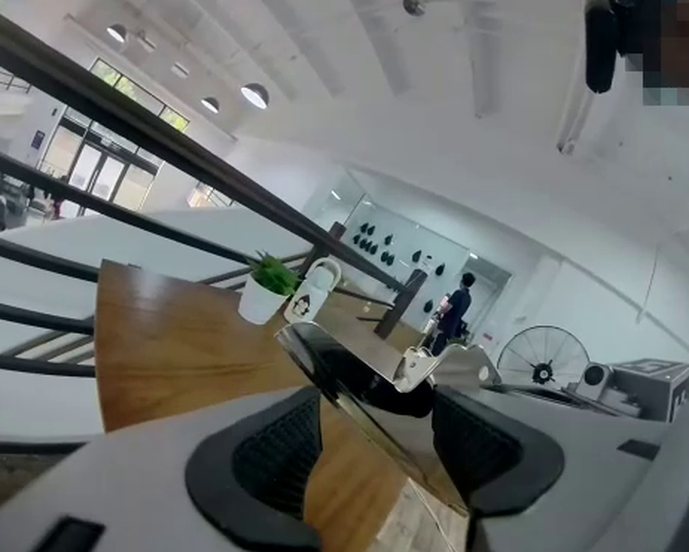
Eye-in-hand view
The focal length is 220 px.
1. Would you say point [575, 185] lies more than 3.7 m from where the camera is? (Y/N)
N.
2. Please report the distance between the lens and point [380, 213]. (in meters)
~4.88 m.
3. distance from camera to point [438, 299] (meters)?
~3.95 m.
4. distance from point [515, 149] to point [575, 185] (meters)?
~0.84 m.
